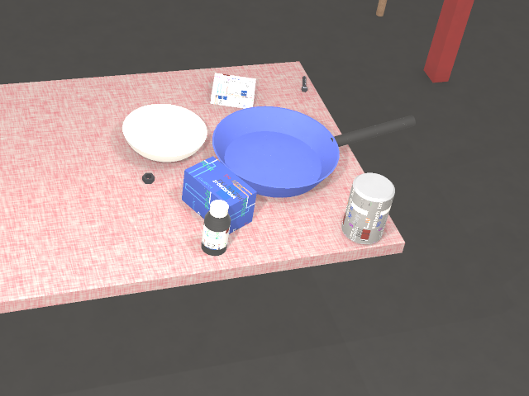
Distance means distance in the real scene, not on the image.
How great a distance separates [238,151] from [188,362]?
62.8 cm

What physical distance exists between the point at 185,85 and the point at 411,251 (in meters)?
0.922

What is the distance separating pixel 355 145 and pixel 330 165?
1.127 metres

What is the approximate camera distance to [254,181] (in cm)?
168.6

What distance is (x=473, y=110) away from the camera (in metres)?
3.108

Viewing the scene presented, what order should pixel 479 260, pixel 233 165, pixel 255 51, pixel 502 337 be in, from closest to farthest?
pixel 233 165 < pixel 502 337 < pixel 479 260 < pixel 255 51

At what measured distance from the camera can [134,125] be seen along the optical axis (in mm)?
1793

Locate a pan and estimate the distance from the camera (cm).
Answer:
(285, 148), 183.4 cm

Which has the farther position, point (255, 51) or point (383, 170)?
point (255, 51)

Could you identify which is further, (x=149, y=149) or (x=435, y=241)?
(x=435, y=241)

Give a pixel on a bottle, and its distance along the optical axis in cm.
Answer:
(216, 228), 155.8 cm

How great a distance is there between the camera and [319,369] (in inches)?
88.07

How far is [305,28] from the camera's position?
10.968 ft

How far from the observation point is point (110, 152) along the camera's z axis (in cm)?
176.3

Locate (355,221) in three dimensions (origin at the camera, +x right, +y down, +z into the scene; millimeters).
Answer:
(157, 41, 1639)

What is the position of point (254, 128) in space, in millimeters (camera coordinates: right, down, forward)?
(-20, -137, 1856)

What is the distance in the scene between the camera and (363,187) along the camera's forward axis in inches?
63.49

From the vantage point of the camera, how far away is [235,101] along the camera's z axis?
1905 millimetres

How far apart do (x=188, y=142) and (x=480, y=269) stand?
1092 millimetres
